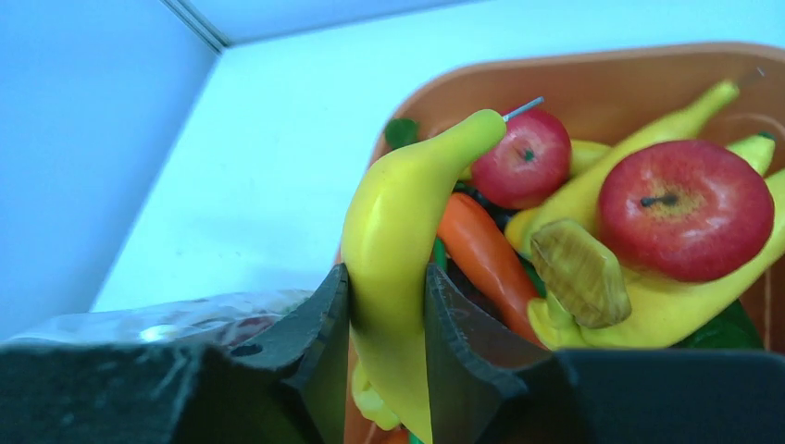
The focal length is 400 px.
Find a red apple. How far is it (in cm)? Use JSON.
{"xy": [685, 208], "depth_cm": 18.3}
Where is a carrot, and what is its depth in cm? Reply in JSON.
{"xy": [477, 250], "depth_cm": 29.6}
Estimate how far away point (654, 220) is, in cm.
18.9
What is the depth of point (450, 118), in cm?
33.1
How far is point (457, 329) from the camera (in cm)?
8.5
